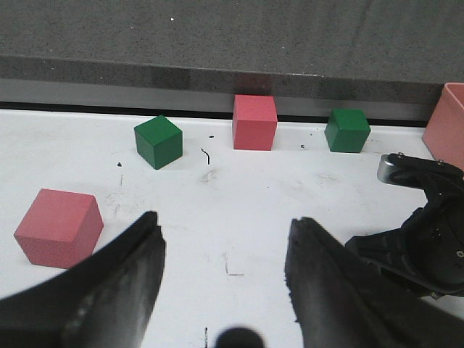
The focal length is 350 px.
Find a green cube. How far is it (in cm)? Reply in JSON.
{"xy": [158, 138], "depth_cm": 47.7}
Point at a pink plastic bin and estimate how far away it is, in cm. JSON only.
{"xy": [444, 134], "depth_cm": 53.9}
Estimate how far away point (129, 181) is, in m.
0.483
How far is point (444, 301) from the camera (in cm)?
40.1
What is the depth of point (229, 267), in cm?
40.6
